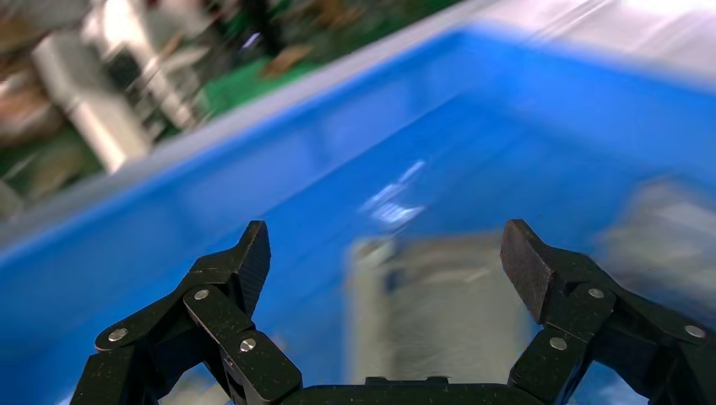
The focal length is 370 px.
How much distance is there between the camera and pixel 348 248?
27.3 cm

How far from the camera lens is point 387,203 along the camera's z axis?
297mm

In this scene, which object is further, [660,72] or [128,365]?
[660,72]

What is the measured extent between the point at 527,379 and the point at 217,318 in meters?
0.075

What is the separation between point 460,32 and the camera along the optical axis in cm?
35.3

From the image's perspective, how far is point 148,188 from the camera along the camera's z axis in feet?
0.828

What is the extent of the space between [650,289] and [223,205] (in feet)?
0.962

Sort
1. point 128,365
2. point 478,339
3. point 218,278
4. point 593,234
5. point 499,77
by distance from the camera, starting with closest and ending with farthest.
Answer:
1. point 128,365
2. point 218,278
3. point 478,339
4. point 593,234
5. point 499,77

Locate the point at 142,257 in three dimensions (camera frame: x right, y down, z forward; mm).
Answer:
(-161, 38, 271)

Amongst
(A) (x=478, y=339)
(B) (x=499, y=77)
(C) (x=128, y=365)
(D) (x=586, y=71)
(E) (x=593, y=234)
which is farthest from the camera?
(B) (x=499, y=77)

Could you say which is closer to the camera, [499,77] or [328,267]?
[328,267]

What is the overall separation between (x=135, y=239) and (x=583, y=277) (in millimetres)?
275

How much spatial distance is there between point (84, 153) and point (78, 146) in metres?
0.160

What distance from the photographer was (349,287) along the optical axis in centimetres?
25.0

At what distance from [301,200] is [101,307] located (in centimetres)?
16.8

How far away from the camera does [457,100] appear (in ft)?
1.245

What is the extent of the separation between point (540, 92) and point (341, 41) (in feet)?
7.560

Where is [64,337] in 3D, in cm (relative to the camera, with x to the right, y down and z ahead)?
(-20.7, 9.1, 25.5)

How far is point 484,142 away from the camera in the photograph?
331mm

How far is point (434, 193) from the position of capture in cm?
29.7

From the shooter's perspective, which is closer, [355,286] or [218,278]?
[218,278]

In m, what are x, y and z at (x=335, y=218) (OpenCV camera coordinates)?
(-0.019, 0.009, 0.295)

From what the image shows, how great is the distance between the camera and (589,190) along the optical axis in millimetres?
278
